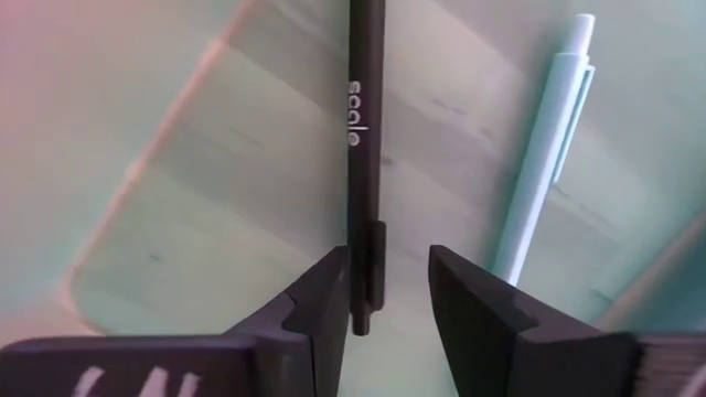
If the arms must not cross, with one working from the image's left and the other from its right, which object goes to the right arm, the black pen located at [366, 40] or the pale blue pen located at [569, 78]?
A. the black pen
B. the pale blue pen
B
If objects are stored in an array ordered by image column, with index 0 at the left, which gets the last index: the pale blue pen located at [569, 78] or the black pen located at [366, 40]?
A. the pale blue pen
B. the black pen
A
